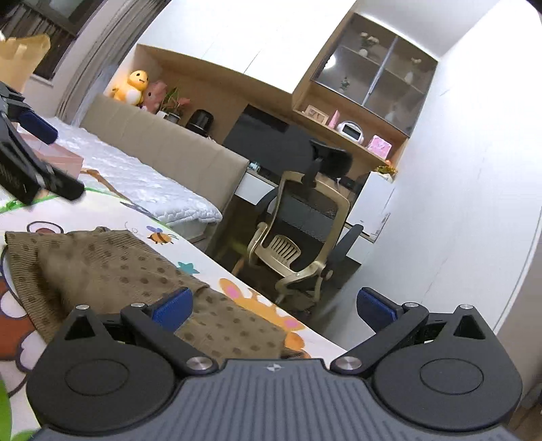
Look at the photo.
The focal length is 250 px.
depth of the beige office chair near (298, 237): 140.7cm
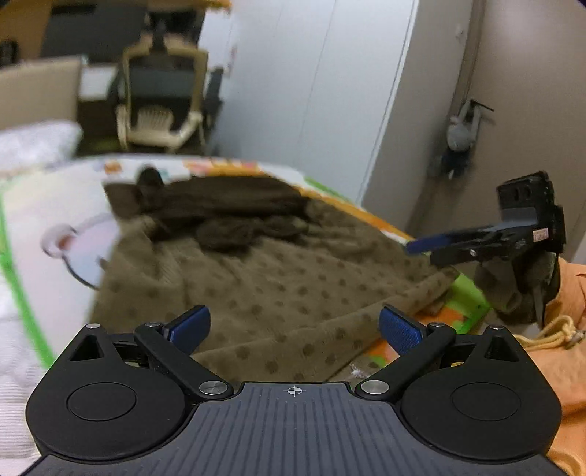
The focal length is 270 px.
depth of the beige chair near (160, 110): 111.1cm
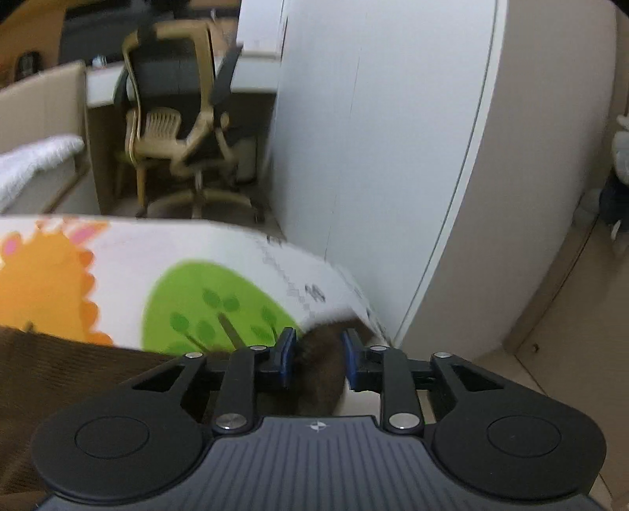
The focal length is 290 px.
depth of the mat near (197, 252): 26.3cm
